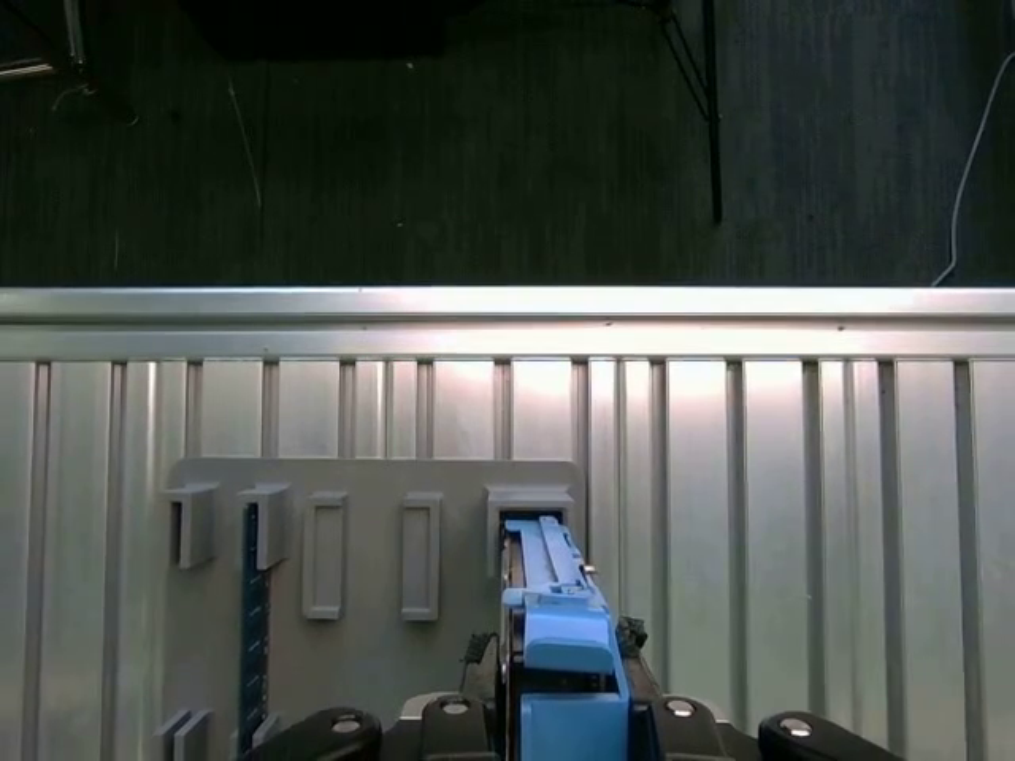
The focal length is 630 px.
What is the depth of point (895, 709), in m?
0.314
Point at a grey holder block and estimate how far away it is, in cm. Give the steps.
Position in the image: (421, 508)
Edge pixels: (419, 620), (422, 494)
Apparent size = sqrt((422 - 419)^2 + (620 - 494)^2) = 126 px
Physical size ≈ 6.0 cm
Depth = focal length * physical size / apparent size = 630 * 6.0 / 126 = 30.0 cm
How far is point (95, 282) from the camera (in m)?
1.130
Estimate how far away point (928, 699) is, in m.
0.314
